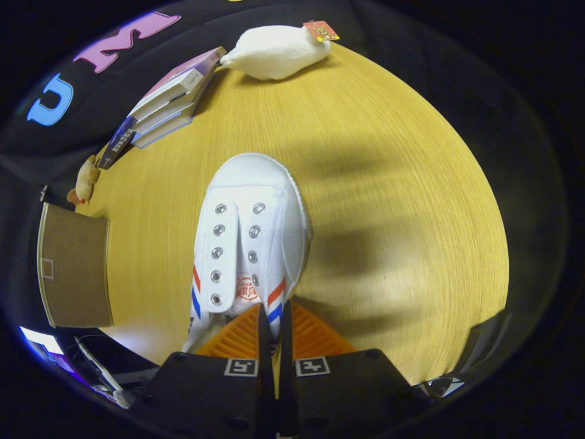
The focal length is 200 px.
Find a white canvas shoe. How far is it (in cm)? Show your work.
Position in the image: (254, 233)
Edges: (194, 249), (304, 261)
Size in pixels = √((304 − 194)² + (261 − 249)²) = 111 px
Physical size ≈ 8.5 cm
Depth = focal length × physical size ÷ size in pixels = 200 × 8.5 ÷ 111 = 15.3 cm
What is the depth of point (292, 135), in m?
0.203
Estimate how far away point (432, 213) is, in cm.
12.9
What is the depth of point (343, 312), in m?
0.136
